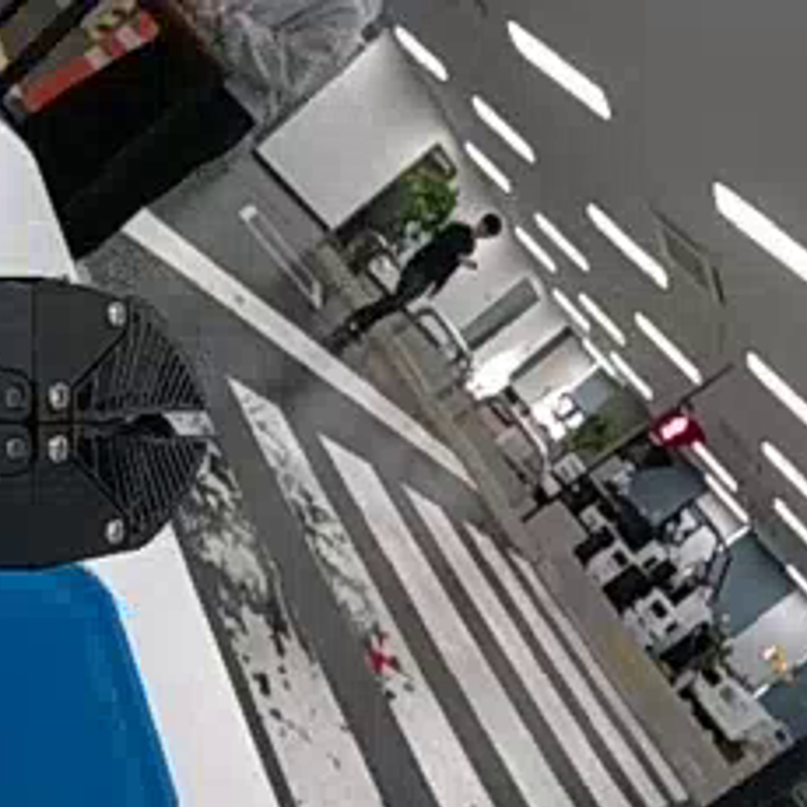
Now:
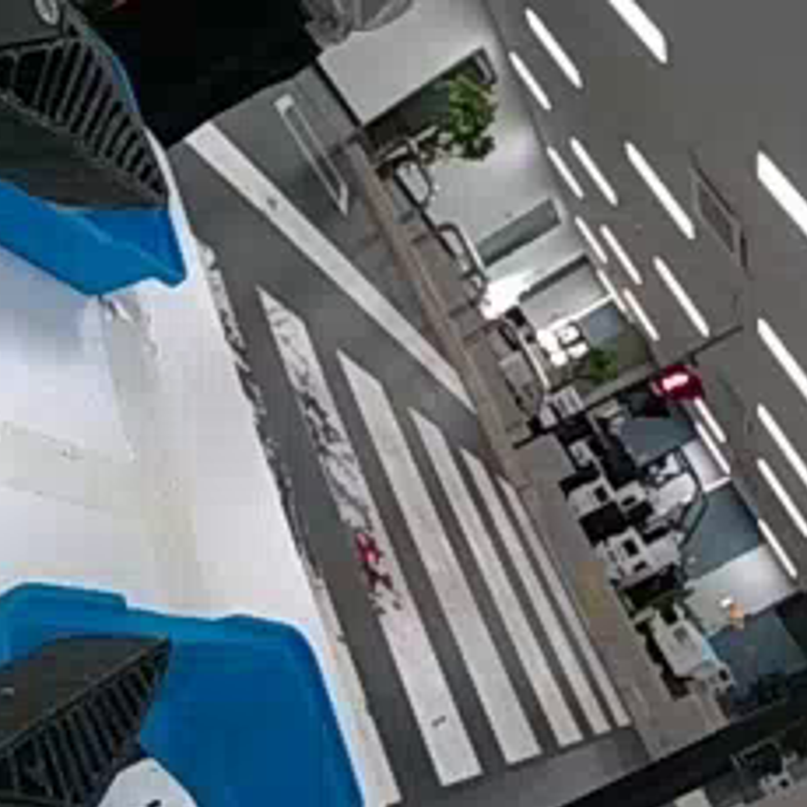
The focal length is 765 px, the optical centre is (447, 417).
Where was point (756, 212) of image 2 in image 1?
[724, 245]
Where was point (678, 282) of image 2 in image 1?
[661, 333]
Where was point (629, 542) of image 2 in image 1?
[657, 604]
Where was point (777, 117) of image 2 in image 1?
[726, 148]
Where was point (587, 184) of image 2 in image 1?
[558, 256]
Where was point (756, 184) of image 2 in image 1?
[718, 216]
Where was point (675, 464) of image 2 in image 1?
[691, 519]
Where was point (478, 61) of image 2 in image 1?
[436, 156]
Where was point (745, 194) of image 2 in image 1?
[710, 229]
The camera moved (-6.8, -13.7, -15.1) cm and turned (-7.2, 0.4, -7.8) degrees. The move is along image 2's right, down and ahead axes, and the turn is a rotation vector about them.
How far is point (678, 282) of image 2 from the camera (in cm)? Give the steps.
In image 1: (661, 333)
Lens distortion: small
With the camera's turn undone = (661, 333) rotated by (7.2, -0.4, 7.8) degrees = (676, 265)
Disparity in y = 265 - 282 = -17 px
Pixels from centre = 265 - 417 = -152 px
Depth = (focal length * move down - pixels from centre * move ahead) / disparity = (765 * (-13.7) - (-152) * (-15.1)) / (-17) = (-10480.5 - 2295.2) / (-17) = -12775.7 / (-17) = 751.5 cm
